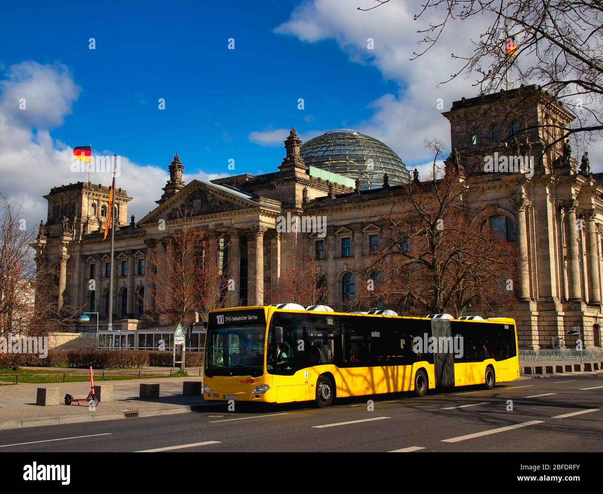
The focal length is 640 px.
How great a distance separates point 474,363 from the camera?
87.1 ft

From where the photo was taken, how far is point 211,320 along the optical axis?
2105cm

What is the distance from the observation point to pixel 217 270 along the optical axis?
201 feet

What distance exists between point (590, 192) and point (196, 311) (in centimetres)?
3946

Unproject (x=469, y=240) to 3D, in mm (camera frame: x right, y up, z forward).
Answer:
(9589, 370, 36406)

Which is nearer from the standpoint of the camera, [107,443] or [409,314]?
[107,443]

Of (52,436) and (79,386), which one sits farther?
(79,386)

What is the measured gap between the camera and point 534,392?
2462cm

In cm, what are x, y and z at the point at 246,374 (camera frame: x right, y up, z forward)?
(-163, -382, 1909)

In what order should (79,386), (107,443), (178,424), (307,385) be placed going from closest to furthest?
(107,443) < (178,424) < (307,385) < (79,386)

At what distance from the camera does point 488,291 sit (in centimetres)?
3850

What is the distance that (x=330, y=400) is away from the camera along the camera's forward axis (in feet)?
66.9

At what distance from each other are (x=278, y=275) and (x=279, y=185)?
34.5 feet

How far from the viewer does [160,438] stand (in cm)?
1368

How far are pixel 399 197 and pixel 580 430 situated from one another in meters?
44.2

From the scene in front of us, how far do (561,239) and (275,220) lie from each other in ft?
97.7

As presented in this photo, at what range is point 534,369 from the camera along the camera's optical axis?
124ft

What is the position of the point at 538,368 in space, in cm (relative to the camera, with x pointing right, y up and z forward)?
(1424, -732, 3831)

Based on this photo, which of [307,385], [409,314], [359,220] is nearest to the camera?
[307,385]

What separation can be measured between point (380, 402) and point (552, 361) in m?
32.7

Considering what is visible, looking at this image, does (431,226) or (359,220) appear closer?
(431,226)

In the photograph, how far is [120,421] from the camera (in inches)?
703
